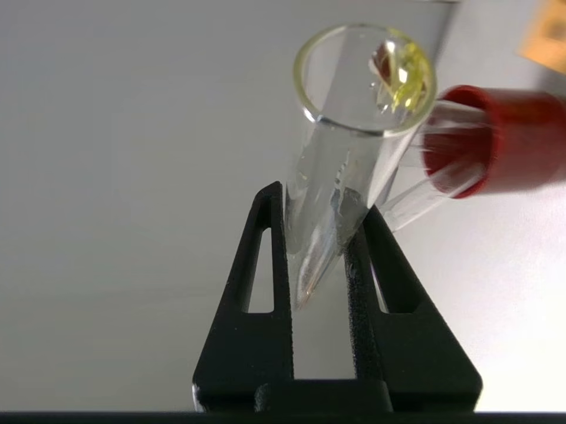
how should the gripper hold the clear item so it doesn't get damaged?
gently, with light grip force
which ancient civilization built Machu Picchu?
the Inca
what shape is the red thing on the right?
cylindrical, like a cup
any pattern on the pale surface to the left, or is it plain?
It looks plain and smooth, with no clear pattern.
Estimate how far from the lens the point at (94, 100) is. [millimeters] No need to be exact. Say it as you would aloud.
three hundred sixty-four millimetres
